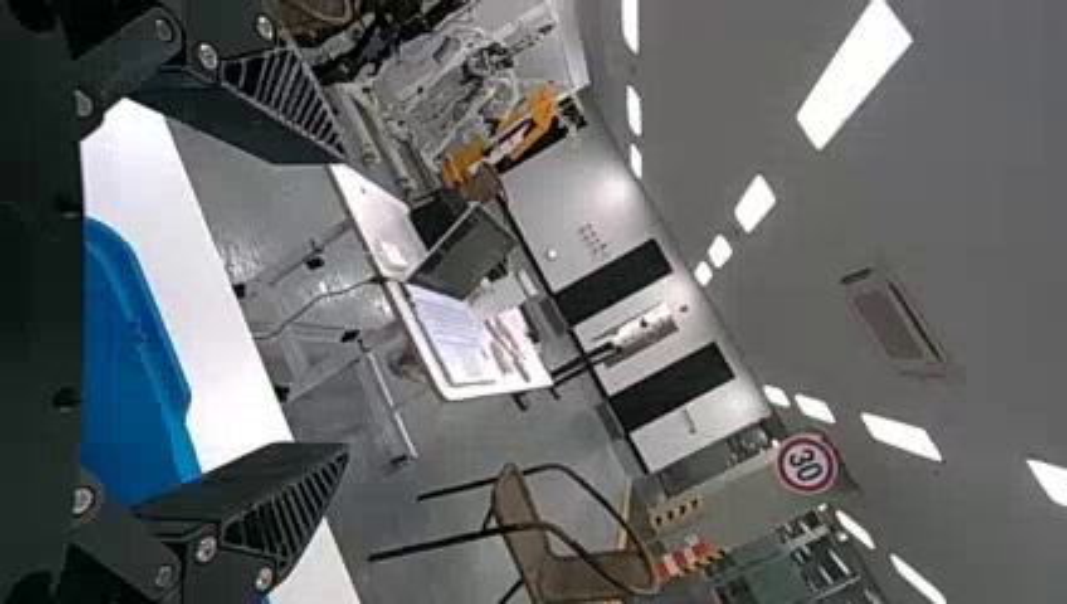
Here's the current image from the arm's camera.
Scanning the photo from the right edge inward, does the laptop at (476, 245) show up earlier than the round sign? no
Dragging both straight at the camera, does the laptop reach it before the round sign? yes
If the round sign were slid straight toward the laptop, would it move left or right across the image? left
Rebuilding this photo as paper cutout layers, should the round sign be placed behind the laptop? yes
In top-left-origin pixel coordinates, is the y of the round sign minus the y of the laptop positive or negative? positive
